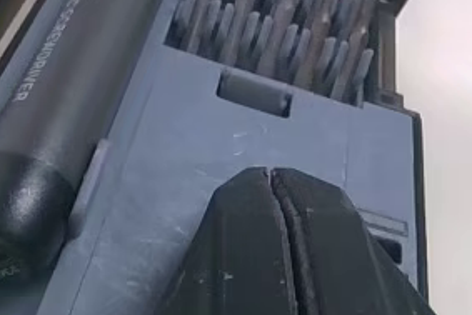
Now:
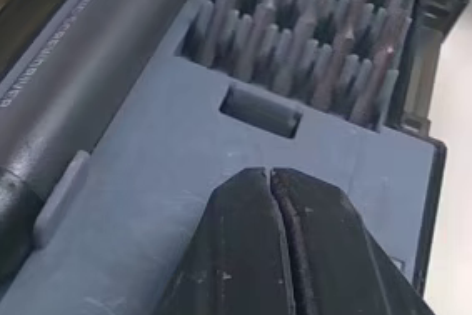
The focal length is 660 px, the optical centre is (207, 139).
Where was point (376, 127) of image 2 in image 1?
[357, 103]
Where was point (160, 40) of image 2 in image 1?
[149, 31]
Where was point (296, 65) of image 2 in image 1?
[278, 50]
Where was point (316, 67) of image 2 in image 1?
[297, 50]
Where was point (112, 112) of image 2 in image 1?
[116, 107]
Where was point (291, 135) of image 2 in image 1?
[285, 115]
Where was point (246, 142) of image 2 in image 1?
[247, 123]
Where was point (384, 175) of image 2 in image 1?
[365, 148]
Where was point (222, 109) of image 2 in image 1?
[218, 93]
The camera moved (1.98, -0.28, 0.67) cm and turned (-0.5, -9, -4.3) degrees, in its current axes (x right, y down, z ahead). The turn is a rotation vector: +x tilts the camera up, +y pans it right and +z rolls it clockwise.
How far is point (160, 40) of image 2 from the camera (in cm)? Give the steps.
Same point in image 1: (149, 31)
Lens distortion: small
Corrected for the turn = (149, 31) rotated by (0.5, 9, 4.3) degrees = (261, 25)
Parallax in x = 261 - 160 = 101 px
Pixels from centre = 261 - 207 = 54 px
Depth = (focal length × move right - pixels from centre × move ahead) / parallax = (660 × 1.98 - 54 × 0.67) / 101 = (1306.8 - 36.18) / 101 = 1270.62 / 101 = 12.6 cm
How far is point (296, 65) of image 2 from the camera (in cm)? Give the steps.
Same point in image 1: (278, 50)
Lens distortion: small
Corrected for the turn = (278, 50) rotated by (0.5, 9, 4.3) degrees = (393, 51)
Parallax in x = 393 - 296 = 97 px
Pixels from centre = 393 - 207 = 186 px
Depth = (focal length × move right - pixels from centre × move ahead) / parallax = (660 × 1.98 - 186 × 0.67) / 97 = (1306.8 - 124.62) / 97 = 1182.18 / 97 = 12.2 cm
